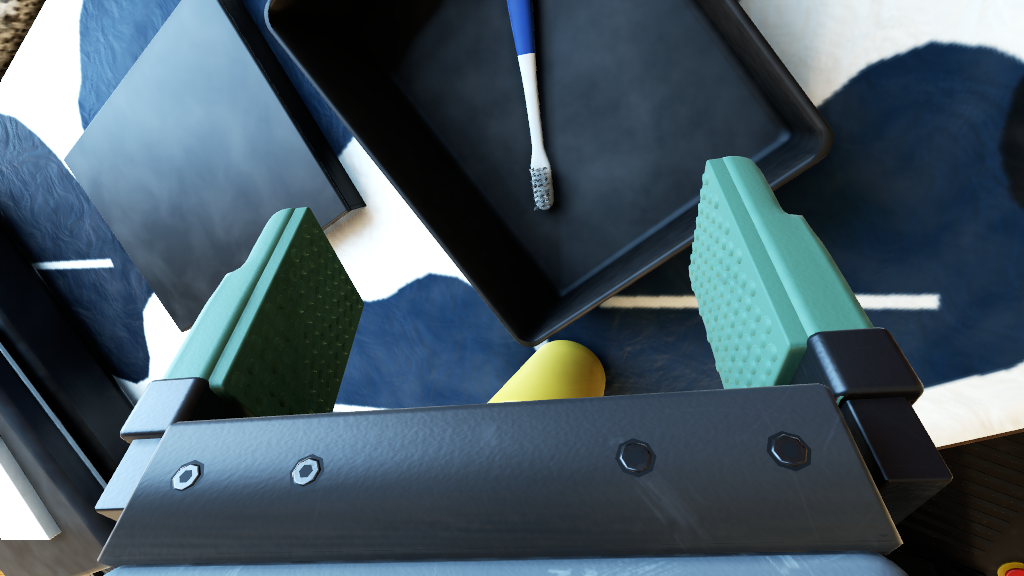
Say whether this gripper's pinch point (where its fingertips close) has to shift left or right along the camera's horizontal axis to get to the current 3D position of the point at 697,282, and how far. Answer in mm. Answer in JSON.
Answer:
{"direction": "right", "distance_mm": 49}

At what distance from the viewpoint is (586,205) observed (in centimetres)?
32.1

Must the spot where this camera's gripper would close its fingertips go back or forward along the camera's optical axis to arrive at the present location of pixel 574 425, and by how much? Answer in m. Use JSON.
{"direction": "back", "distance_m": 0.066}

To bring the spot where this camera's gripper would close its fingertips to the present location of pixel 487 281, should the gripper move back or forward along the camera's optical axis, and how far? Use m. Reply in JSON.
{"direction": "forward", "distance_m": 0.159}

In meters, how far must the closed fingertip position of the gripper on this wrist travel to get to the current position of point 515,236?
0.21

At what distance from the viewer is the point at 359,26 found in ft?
1.09

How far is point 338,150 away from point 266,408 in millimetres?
315

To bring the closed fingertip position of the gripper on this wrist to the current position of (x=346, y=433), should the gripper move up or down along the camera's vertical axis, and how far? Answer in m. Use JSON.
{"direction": "down", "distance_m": 0.033}

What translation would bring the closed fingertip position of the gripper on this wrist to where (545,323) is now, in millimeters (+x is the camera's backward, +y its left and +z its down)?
(-170, -21, 34)

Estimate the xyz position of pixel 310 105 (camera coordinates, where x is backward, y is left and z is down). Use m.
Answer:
(-0.371, 0.151, -0.137)

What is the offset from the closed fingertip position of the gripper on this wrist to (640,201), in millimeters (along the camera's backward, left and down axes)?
(-177, -81, -42)

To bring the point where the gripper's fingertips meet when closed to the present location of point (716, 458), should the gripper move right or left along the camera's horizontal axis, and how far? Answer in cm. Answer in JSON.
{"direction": "right", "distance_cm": 2.5}

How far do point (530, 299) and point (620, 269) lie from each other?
0.06 m

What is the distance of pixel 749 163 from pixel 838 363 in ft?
0.17

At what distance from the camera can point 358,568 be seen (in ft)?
0.19

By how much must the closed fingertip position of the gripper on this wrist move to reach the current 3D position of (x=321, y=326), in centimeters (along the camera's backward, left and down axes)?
(0.7, 4.7, 2.2)

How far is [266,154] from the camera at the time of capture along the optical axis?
1.216ft

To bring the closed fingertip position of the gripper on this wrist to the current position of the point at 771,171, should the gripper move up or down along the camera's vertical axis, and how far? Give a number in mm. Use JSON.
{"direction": "up", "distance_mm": 43}

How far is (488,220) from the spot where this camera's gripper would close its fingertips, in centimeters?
20.8

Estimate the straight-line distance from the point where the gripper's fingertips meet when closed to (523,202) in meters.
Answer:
0.21
